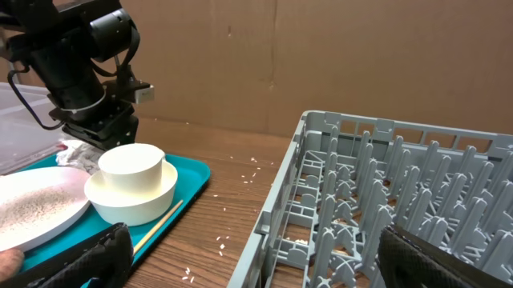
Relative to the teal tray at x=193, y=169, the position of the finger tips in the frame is lower.
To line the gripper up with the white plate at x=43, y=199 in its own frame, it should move 31.1 cm left and 16.1 cm down.
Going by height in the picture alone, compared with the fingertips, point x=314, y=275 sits lower.
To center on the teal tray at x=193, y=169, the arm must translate left.
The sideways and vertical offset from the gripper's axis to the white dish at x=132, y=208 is 15.0 cm left and 13.3 cm down.
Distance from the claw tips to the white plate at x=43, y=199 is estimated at 42.2 cm.
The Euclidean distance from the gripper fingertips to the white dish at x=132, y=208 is 27.1 cm.
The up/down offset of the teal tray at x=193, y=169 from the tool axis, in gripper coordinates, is 17.0 cm down.
